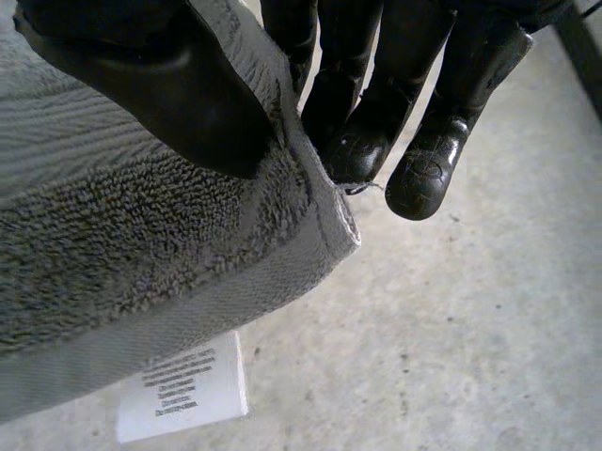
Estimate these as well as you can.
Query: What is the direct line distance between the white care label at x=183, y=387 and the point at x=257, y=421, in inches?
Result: Approx. 5 in.
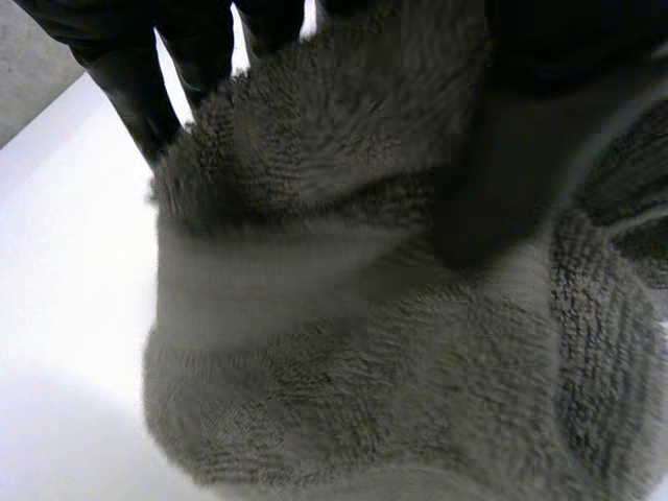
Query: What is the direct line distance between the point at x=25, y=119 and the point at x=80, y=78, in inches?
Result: Approx. 4 in.
